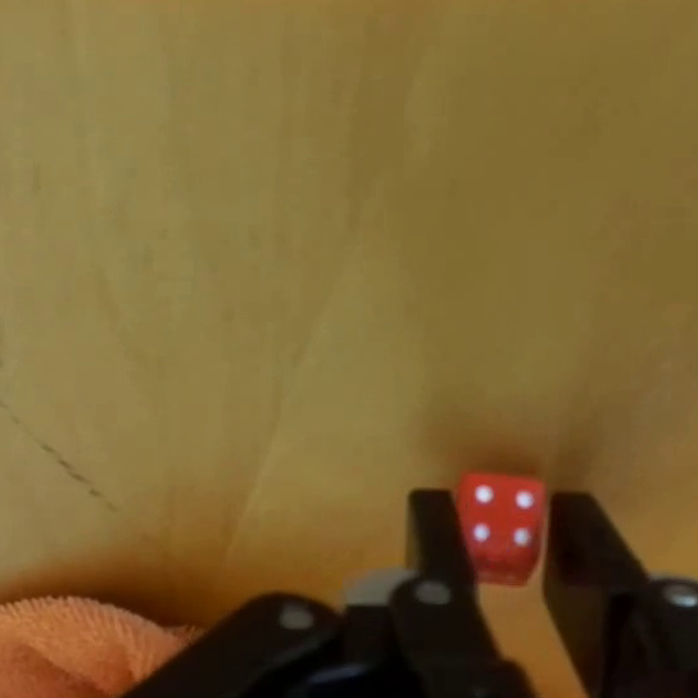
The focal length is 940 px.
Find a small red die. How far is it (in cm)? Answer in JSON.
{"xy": [502, 526], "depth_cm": 16.4}
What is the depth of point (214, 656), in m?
0.111
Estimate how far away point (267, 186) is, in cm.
13.9
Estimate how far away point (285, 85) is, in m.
0.127
